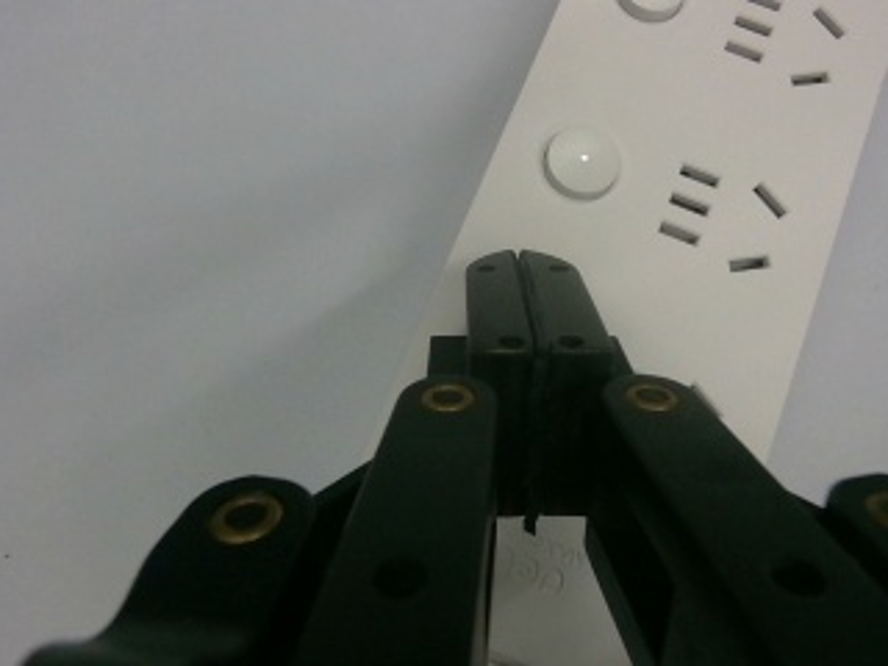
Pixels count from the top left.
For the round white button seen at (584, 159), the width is 0.6 inches.
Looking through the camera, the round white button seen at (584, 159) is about 4.6 inches away.
